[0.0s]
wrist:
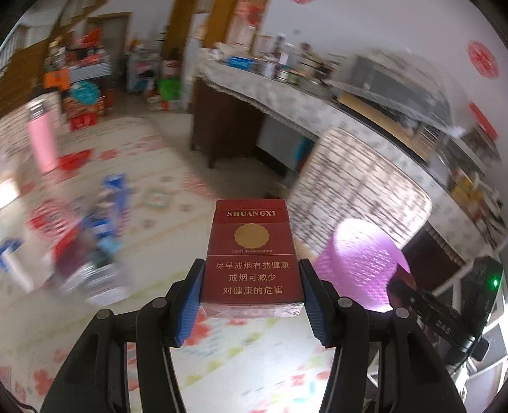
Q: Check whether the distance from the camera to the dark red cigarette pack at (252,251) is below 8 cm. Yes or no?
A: no
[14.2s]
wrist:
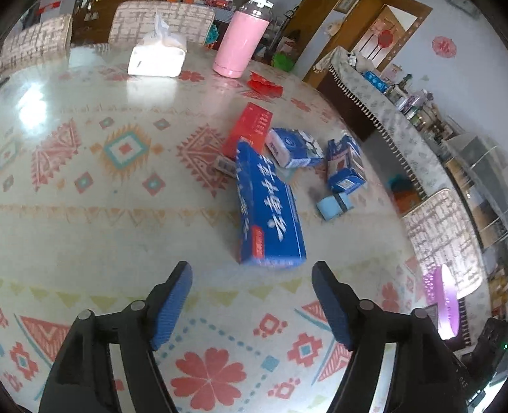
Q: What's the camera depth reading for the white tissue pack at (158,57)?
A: about 23.5 cm
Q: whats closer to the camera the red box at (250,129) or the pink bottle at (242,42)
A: the red box
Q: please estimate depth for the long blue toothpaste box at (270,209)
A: about 15.5 cm
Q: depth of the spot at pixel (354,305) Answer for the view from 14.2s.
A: about 7.0 cm
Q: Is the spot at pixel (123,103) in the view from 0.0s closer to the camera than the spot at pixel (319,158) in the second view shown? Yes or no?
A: no
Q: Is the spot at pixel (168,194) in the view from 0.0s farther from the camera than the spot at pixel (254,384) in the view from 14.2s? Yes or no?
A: yes
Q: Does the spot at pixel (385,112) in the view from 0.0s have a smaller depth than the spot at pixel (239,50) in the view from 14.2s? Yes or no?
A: no
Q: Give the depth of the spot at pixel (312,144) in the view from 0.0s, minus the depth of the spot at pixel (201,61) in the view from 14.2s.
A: 91.8 cm
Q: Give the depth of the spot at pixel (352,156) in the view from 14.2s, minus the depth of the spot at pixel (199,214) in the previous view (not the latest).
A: -7.7 cm
